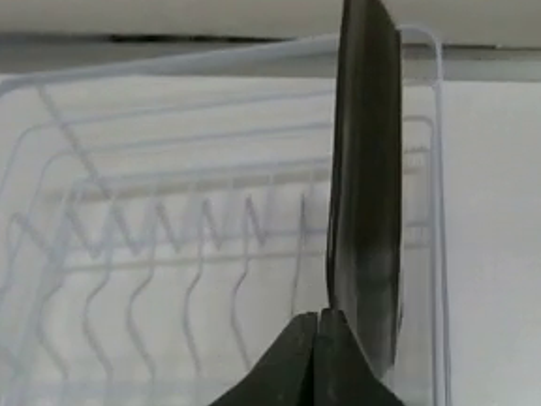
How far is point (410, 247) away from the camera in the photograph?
1.602 ft

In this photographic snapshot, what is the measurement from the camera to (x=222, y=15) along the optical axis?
64.9cm

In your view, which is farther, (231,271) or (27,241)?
(27,241)

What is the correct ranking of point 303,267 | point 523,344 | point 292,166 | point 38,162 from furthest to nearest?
point 38,162
point 292,166
point 303,267
point 523,344

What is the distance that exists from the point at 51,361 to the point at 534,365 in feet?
1.035

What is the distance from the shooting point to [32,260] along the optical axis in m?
0.570

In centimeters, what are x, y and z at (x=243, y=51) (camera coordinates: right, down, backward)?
(-2.1, -12.6, -63.2)

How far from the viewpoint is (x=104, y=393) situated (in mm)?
488

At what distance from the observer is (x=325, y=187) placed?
1.766ft

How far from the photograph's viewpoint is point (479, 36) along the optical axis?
0.585 metres

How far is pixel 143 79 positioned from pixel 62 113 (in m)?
0.075

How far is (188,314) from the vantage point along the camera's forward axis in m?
0.507

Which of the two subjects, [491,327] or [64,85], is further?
[64,85]

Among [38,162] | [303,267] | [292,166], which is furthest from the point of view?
[38,162]

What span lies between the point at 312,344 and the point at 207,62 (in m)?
0.541

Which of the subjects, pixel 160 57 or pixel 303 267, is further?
pixel 160 57

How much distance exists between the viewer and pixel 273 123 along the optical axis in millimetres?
591

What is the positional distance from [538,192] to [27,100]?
44.8 centimetres

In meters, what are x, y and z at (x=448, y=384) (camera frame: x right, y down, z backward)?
(0.104, 0.106, -0.422)

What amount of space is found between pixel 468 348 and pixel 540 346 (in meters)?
0.042

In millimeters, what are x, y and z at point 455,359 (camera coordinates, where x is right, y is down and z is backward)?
(111, 94, -433)

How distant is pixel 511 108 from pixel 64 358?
36.1 centimetres

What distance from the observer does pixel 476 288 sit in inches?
17.96
